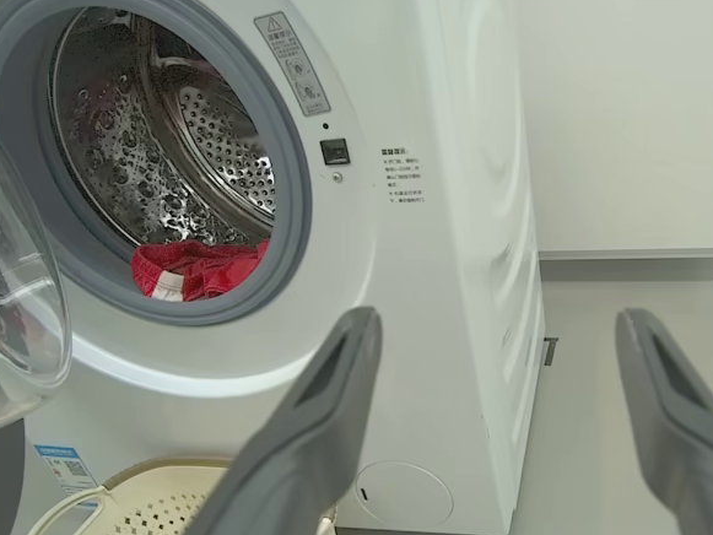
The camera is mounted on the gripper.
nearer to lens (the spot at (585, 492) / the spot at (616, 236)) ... the spot at (585, 492)
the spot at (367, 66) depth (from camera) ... 0.452 m
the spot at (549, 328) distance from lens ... 1.027 m
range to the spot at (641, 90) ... 0.917 m
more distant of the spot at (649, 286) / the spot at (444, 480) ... the spot at (649, 286)
